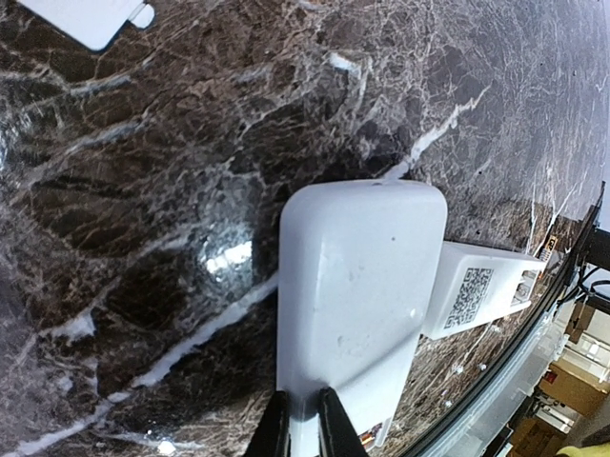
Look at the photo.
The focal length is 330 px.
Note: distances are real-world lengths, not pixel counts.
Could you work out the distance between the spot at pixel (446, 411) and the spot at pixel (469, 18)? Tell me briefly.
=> Roughly 275 mm.
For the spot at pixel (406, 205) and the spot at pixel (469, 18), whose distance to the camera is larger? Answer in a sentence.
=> That would be the spot at pixel (469, 18).
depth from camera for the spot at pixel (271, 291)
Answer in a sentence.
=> It's roughly 90 mm from the lens.
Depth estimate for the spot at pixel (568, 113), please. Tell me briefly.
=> Around 204 mm.
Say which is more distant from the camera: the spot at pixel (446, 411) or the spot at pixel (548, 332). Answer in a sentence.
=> The spot at pixel (548, 332) is more distant.
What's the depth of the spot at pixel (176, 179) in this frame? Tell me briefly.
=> Looks like 67 mm.
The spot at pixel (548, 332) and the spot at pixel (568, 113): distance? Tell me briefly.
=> Straight line: 402 mm.
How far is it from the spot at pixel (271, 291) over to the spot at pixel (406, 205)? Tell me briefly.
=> Roughly 44 mm.
